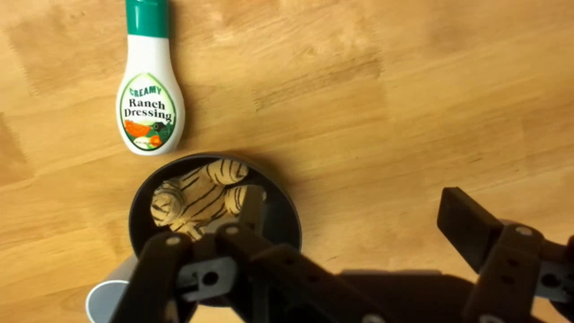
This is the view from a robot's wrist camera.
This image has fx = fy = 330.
Input: Estimate depth: the green cap at (147, 19).
Output: 289 mm
Input: How far is pixel (258, 214) located from pixel (418, 296)?
Output: 65 mm
Input: Where in the image do you see a stuffed animal, and how far from the camera (in mm)?
Output: (199, 192), 328 mm
Input: Point to a light grey cup, then give the depth in mm.
Output: (105, 301), 355 mm
Input: How far off is pixel (117, 48) from whoever took this picture?
Output: 333 mm
Input: Point to a bowl.
Output: (282, 220)
